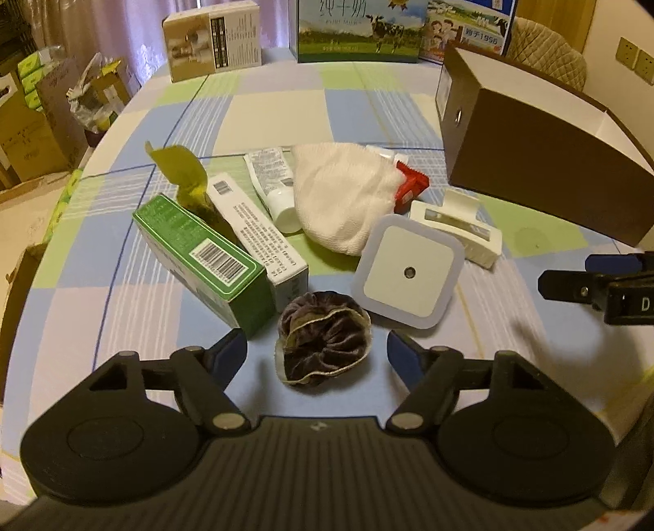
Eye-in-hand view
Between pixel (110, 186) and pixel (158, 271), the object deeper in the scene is pixel (110, 186).
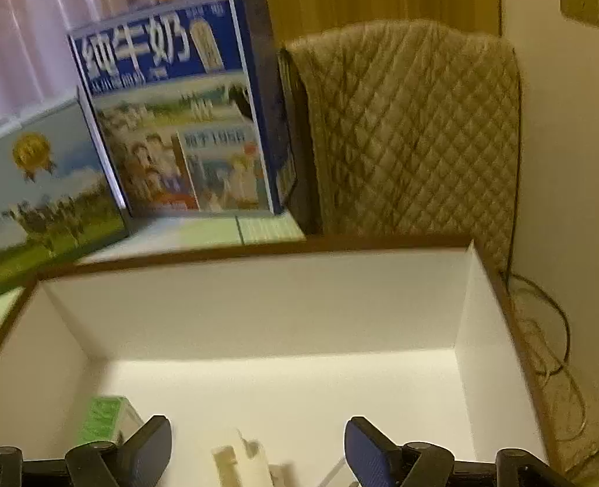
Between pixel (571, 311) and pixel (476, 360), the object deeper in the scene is pixel (571, 311).
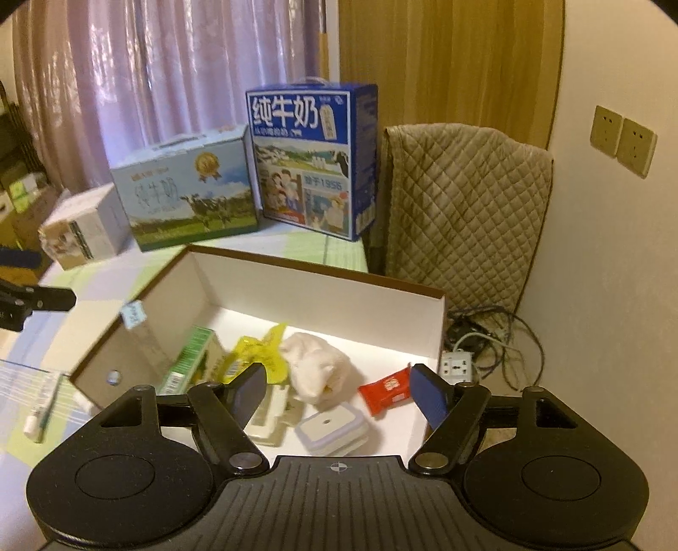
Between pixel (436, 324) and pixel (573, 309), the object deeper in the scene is pixel (573, 309).
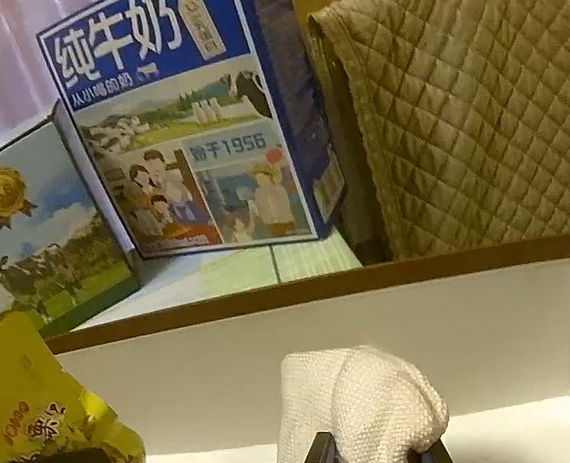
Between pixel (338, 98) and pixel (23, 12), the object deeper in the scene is pixel (23, 12).
